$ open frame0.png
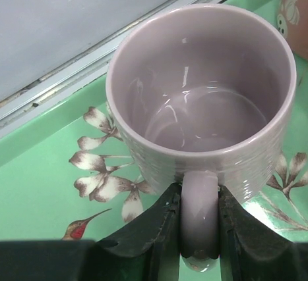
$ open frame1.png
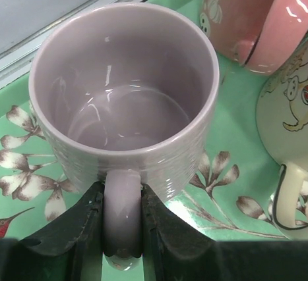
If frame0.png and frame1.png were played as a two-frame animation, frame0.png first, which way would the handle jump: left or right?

Left.

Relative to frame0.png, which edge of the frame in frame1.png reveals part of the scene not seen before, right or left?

Right.

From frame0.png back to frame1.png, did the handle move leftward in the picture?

Yes.

